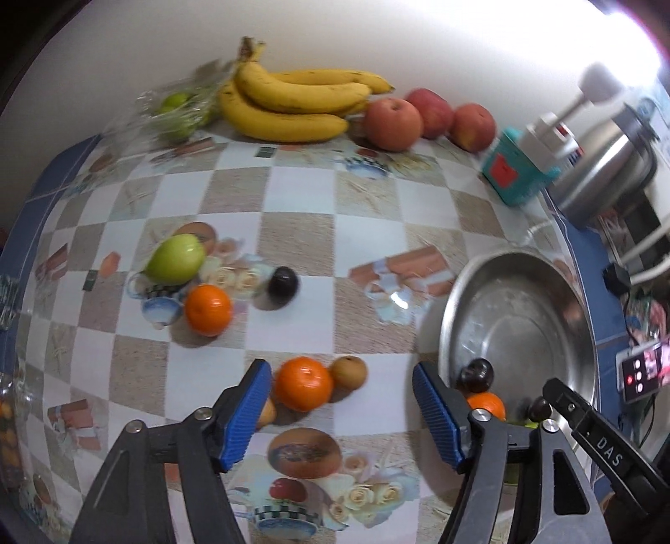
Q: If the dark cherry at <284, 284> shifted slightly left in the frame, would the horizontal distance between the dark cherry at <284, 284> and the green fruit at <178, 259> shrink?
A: yes
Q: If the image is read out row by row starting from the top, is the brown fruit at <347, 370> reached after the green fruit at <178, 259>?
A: yes
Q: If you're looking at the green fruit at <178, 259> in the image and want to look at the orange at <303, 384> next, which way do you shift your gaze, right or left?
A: right
